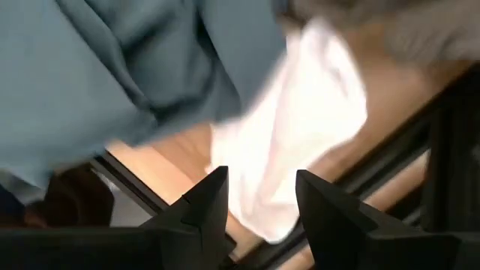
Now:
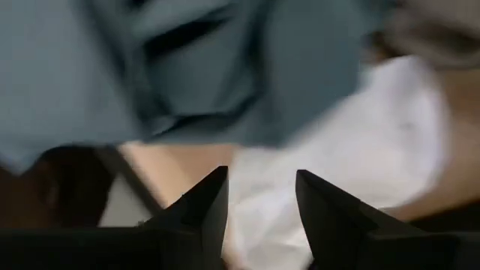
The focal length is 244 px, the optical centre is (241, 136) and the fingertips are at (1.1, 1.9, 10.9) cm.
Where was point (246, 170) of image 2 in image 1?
[223, 138]
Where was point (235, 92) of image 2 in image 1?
[196, 72]
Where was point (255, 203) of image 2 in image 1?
[239, 169]
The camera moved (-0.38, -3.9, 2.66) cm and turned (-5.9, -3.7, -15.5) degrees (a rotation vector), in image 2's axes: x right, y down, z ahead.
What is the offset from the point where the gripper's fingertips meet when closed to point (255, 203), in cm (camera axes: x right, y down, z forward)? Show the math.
Same point in image 1: (239, 169)
Lens distortion: small
Corrected for the turn = (239, 169) rotated by (5.9, 3.7, 15.5) degrees = (249, 144)
Disparity in y = 144 − 203 = -59 px
Pixels from centre = 144 − 136 = 8 px
Depth = (focal length × move down − pixels from centre × move ahead) / disparity = (244 × (-3.9) − 8 × 2.66) / (-59) = (-951.6 − 21.28) / (-59) = -972.88 / (-59) = 16.5 cm
Right of the camera = (x − centre x) × depth / focal length = (255 − 241) × 16.5 / 244 = 0.9 cm
Down from the camera = (y − centre y) × depth / focal length = (203 − 136) × 16.5 / 244 = 4.5 cm
Offset = (right, down, depth) − fingertips = (0.9, 4.5, 16.5) − (1.1, 1.9, 10.9) = (-0.2, 2.6, 5.6) cm
If I closed now, would that point be between the fingertips? no
